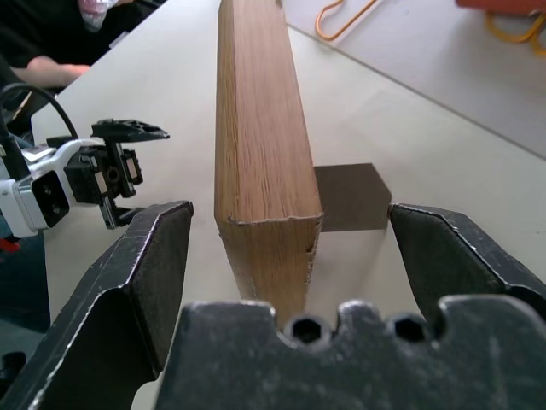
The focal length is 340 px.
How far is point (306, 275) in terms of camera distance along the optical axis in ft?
0.393

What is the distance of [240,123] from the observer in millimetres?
112

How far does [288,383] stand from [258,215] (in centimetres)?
5.6

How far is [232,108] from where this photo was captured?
0.117 m

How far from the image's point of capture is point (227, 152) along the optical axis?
0.356 ft

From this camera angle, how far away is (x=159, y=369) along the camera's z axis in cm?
6.8

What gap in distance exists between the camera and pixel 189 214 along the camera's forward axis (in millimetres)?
110

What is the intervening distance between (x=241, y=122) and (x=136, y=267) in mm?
65

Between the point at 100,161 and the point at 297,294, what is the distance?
0.219m

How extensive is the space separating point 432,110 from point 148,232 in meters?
0.243

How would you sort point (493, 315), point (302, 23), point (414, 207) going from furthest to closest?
point (302, 23), point (414, 207), point (493, 315)

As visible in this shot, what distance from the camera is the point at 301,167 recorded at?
3.88 inches

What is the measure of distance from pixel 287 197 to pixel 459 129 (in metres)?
0.194

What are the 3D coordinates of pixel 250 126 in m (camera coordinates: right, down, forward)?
(-0.006, -0.025, 0.111)

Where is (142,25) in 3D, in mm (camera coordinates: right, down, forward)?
(-223, -316, 588)

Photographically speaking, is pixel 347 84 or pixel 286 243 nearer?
pixel 286 243

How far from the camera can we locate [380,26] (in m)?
0.316

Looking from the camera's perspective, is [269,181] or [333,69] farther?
[333,69]

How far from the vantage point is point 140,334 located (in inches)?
2.48

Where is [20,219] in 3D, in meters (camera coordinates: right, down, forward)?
(-0.180, 0.011, 0.241)

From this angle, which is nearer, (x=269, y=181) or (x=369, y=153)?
(x=269, y=181)

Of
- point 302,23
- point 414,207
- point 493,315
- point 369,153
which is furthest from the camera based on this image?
point 302,23
